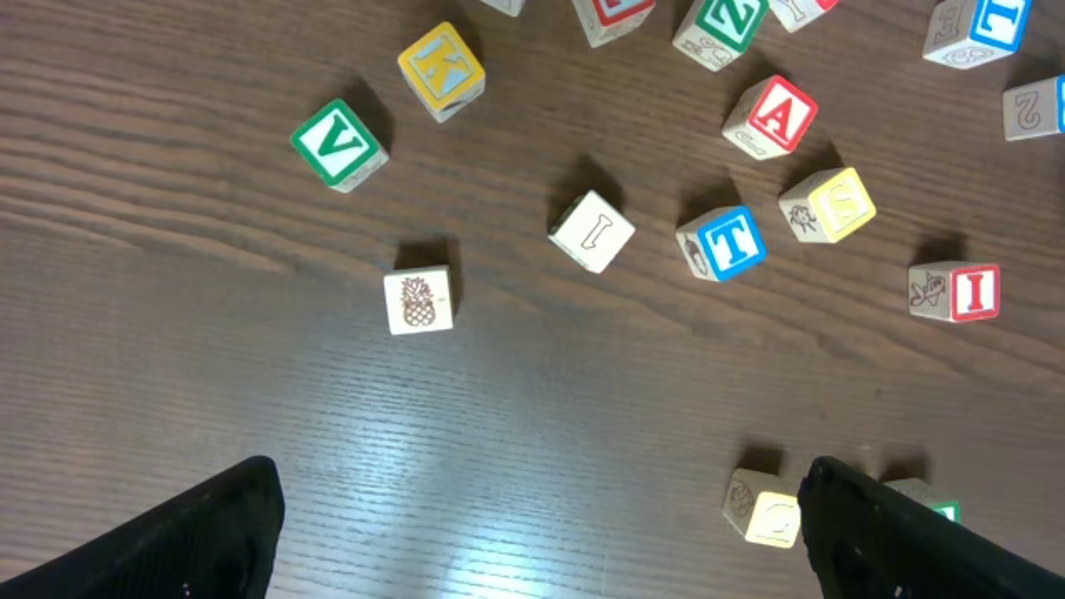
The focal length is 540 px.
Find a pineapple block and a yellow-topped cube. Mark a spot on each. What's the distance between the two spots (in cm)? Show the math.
Pineapple block: pixel (420, 285), depth ≈ 26.0 cm
Yellow-topped cube: pixel (441, 69), depth ≈ 24.9 cm
Gap in the image plane ≈ 10.0 cm
Depth gap = 26.0 - 24.9 = 1.1 cm
Distance = √(gap in the image plane² + depth gap²) = √(10.0² + 1.1²) = 10.1 cm
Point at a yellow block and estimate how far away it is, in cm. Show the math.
Location: (841, 200)
Opposite edges: (828, 182), (856, 230)
Span in pixels = √((856 - 828)² + (230 - 182)²) = 56 px
Physical span ≈ 3.0 cm
Distance from the camera = focal length · physical span / span in pixels = 540 · 3.0 / 56 = 28.9 cm
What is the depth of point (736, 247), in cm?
27.6
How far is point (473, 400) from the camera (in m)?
0.301
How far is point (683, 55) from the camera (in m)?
0.291
